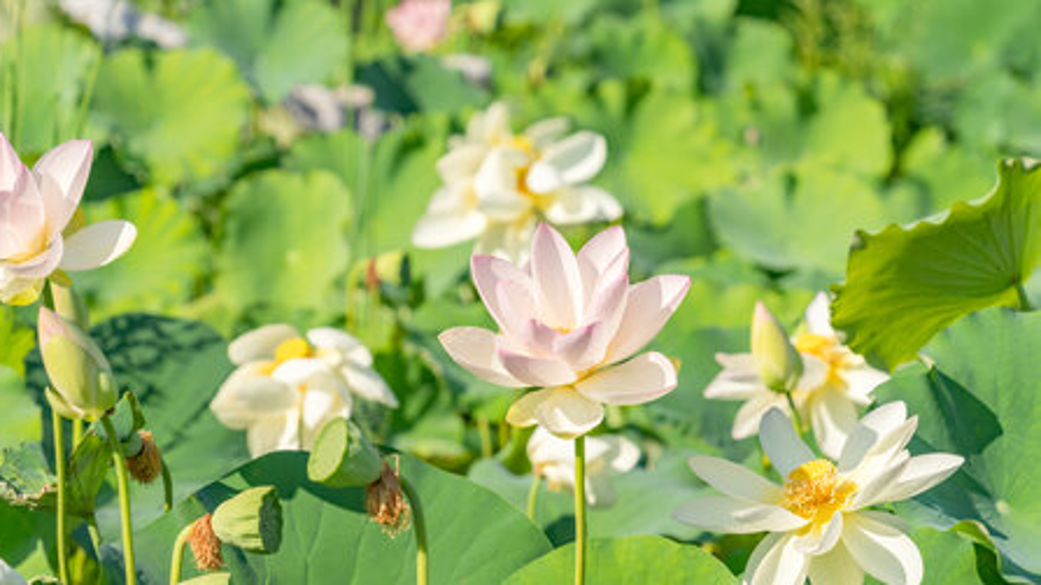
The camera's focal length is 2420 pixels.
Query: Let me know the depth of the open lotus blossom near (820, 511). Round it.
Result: ~182 cm.
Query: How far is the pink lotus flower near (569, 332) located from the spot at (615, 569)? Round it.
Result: ~28 cm.
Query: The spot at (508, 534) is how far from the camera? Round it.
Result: ~204 cm.
